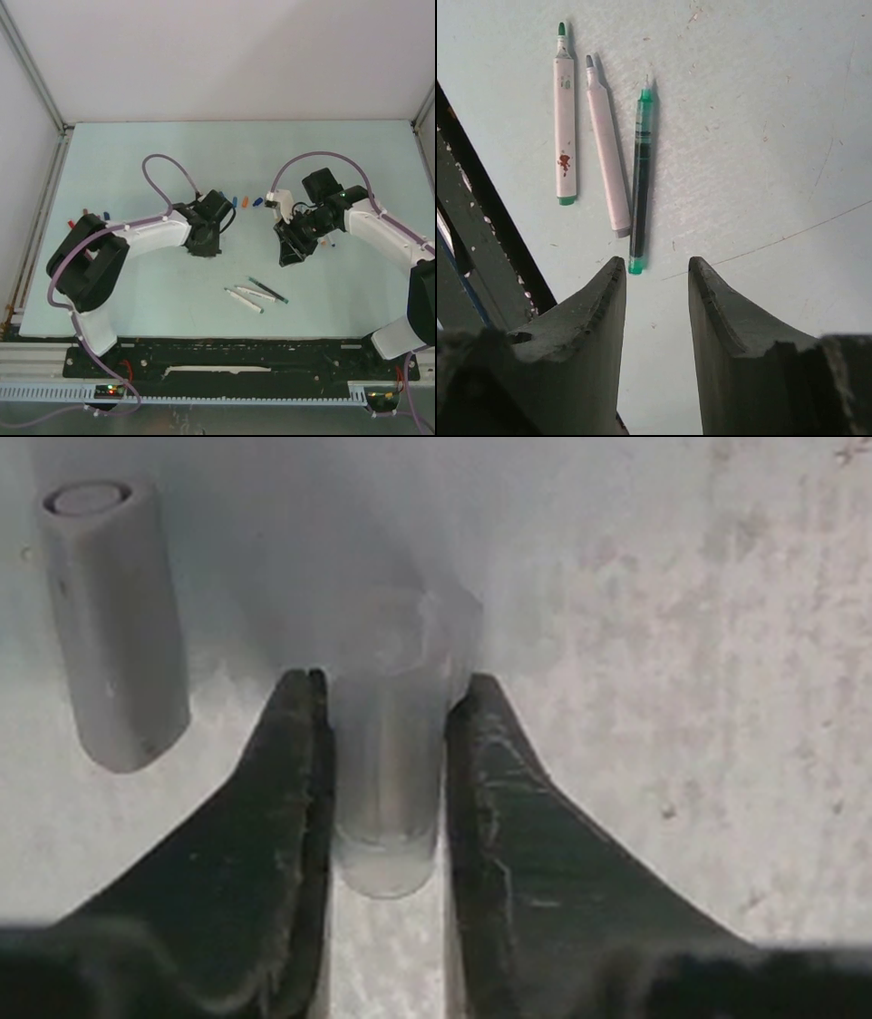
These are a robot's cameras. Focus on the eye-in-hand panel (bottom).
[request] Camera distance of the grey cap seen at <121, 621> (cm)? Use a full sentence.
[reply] From the viewpoint of this photo, the grey cap seen at <121, 621> is 14.0cm away.
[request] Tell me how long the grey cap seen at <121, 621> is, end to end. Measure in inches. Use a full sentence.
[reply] Lengthwise, the grey cap seen at <121, 621> comes in at around 1.3in.
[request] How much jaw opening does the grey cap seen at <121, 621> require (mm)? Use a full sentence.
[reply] The grey cap seen at <121, 621> is approximately 13mm in width.
